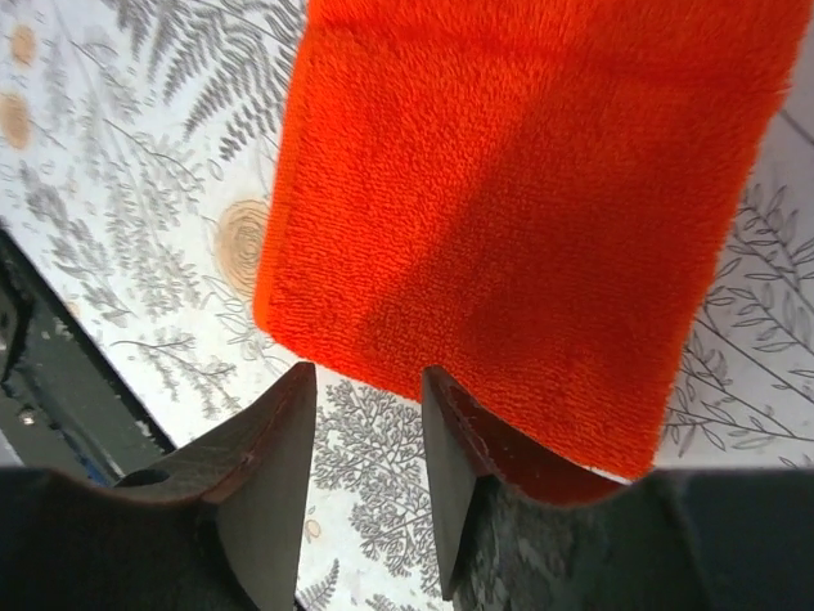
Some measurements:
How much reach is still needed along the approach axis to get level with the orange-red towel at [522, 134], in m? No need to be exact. 0.04 m.
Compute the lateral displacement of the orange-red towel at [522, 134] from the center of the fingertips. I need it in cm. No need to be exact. Right by 4 cm.
